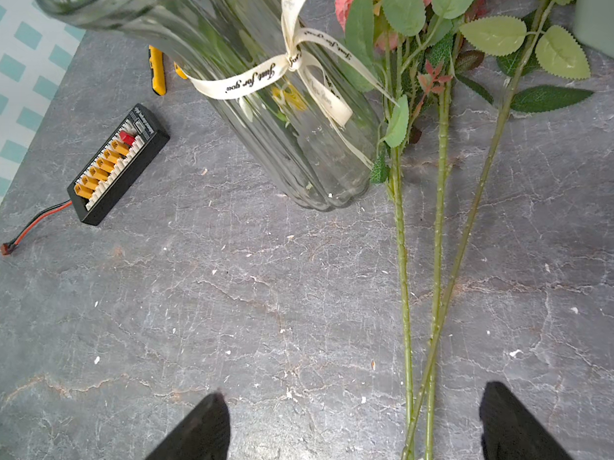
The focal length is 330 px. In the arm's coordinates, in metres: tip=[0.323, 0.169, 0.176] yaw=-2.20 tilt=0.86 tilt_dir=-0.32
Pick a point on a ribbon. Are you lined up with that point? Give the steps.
Ribbon: at (229, 88)
Where the gripper would land, going straight down: (421, 385)
Gap right in the picture ≈ -0.072 m
Gap up in the picture ≈ 0.139 m
Picture right, in the arm's axes = (cos(yaw), sin(yaw)) = (cos(-2.20), sin(-2.20)) = (-0.589, -0.808)
Picture up, in the arm's axes = (-sin(yaw), cos(yaw)) = (0.808, -0.589)
Move = gap right × picture right + gap up × picture up = -0.072 × (-0.589, -0.808) + 0.139 × (0.808, -0.589) = (0.155, -0.024) m
New position = tip + move = (0.323, 0.169) + (0.155, -0.024) = (0.478, 0.145) m
Length of the move = √(0.155² + (-0.024)²) = 0.157 m
Lined up (within 0.02 m)? 0.157 ≥ 0.02, so no
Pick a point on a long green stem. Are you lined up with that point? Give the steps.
Long green stem: at (544, 9)
Where the gripper would land, going straight down: (421, 385)
Gap right in the picture ≈ 0.119 m
Gap up in the picture ≈ 0.267 m
Picture right, in the arm's axes = (cos(yaw), sin(yaw)) = (cos(-2.20), sin(-2.20)) = (-0.589, -0.808)
Picture up, in the arm's axes = (-sin(yaw), cos(yaw)) = (0.808, -0.589)
Move = gap right × picture right + gap up × picture up = 0.119 × (-0.589, -0.808) + 0.267 × (0.808, -0.589) = (0.146, -0.253) m
New position = tip + move = (0.323, 0.169) + (0.146, -0.253) = (0.469, -0.084) m
Length of the move = √(0.146² + (-0.253)²) = 0.292 m
Lined up (within 0.02 m)? 0.292 ≥ 0.02, so no
